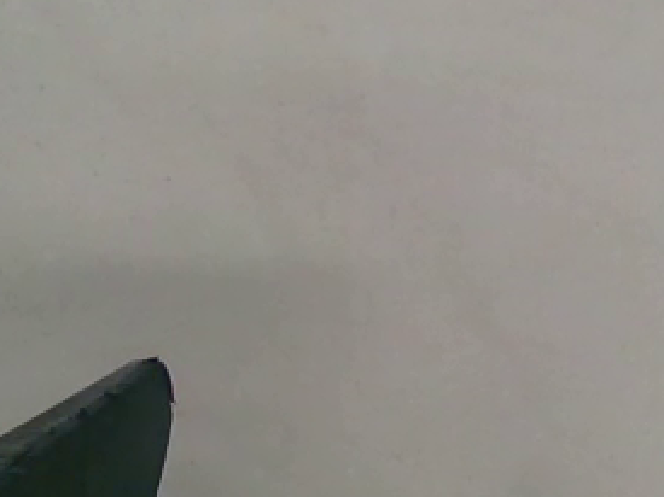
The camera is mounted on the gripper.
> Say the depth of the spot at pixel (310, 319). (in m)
The camera is 0.253 m from the spot at pixel (310, 319).
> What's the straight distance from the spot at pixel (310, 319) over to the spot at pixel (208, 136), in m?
I get 0.056 m.
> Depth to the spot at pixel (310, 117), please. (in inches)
Roughly 10.5 in from the viewpoint.
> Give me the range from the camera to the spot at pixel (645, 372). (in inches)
The spot at pixel (645, 372) sits about 10.9 in away.
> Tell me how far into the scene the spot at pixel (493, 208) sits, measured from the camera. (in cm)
Approximately 27.6 cm.
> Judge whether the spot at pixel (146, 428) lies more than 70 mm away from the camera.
Yes.
